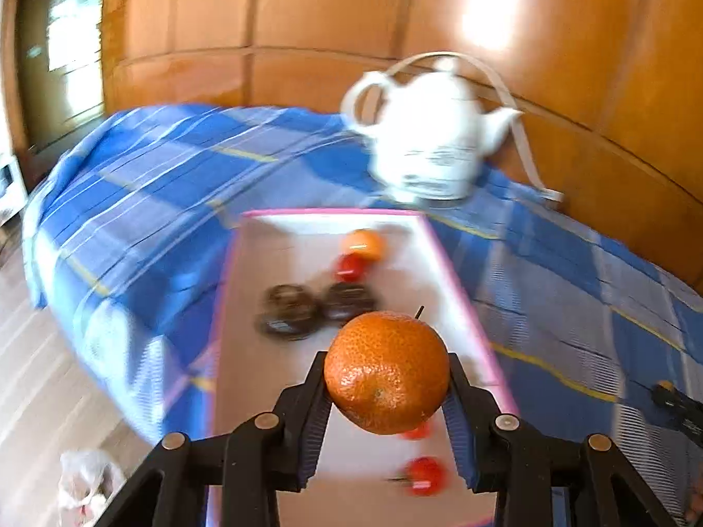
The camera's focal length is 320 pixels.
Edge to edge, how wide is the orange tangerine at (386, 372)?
about 41 millimetres
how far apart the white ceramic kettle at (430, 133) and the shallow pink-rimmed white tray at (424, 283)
about 188 millimetres
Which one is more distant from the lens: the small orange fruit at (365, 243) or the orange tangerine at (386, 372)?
the small orange fruit
